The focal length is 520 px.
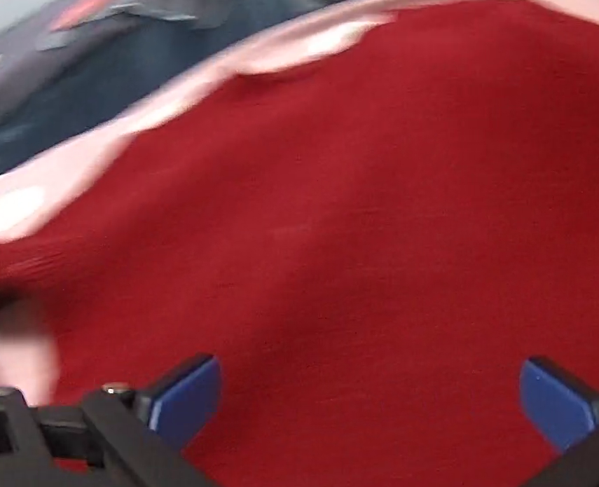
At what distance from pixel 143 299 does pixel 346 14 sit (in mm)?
378

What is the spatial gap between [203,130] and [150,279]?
14.3cm

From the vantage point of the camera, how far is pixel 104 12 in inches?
33.96

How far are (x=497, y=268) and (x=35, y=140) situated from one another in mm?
1048

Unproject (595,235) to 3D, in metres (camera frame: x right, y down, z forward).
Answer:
(0.149, -0.004, 0.238)

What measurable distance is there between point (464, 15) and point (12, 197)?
497mm

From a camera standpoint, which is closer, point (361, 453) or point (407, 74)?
point (361, 453)

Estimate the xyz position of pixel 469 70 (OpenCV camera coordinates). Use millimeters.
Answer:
(113, -118, 331)

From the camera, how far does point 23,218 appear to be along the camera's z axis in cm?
48.7

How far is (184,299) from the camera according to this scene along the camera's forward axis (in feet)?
0.958

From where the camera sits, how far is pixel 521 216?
26.5 cm

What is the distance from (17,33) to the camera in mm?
1245

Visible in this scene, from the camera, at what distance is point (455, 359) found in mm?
222

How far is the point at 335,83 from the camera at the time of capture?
0.383 meters

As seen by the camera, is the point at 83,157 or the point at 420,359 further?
the point at 83,157

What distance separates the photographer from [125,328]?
1.052 feet

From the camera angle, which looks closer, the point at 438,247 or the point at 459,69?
the point at 438,247

